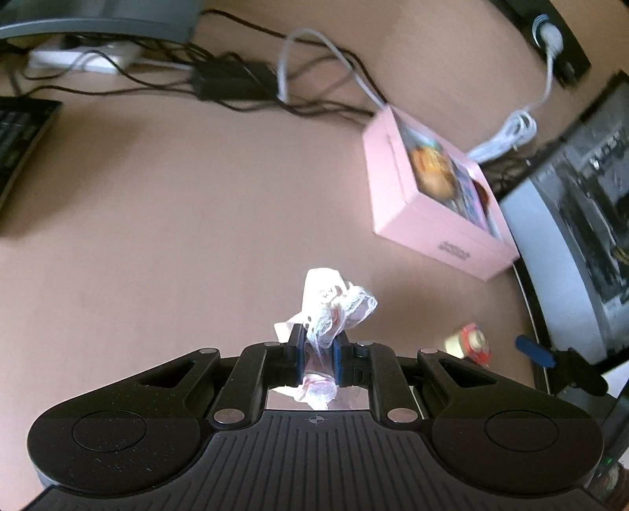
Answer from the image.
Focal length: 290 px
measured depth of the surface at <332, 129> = 371 mm
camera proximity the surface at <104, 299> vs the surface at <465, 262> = The surface at <104, 299>
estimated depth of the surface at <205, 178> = 233 mm
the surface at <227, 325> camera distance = 182 mm
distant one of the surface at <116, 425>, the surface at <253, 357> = The surface at <253, 357>
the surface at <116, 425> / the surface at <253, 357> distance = 49 mm
